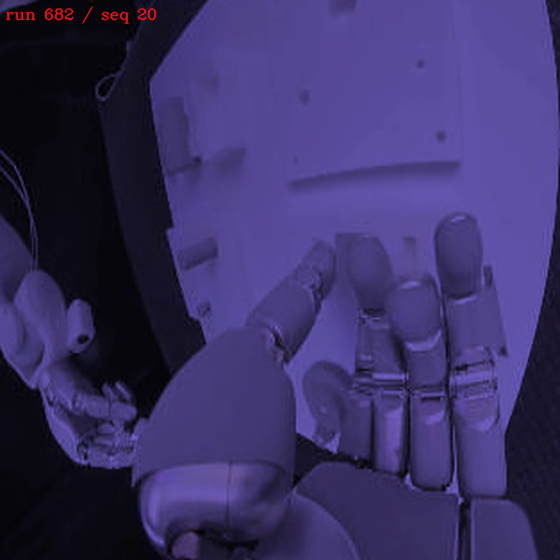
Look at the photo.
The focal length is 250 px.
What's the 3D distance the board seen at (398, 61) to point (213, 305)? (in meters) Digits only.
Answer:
0.255
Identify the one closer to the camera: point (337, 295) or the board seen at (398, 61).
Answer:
board seen at (398, 61)
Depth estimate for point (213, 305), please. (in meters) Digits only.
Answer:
0.284
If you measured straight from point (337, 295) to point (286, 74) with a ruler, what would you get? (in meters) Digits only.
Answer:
0.130
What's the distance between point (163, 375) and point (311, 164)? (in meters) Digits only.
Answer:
1.368
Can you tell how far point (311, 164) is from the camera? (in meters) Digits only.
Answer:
0.151
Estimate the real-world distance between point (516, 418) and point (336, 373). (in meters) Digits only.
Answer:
0.144
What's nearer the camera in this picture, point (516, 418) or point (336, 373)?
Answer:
point (516, 418)
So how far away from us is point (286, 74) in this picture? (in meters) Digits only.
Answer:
0.146
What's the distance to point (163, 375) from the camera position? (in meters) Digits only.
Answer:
1.249
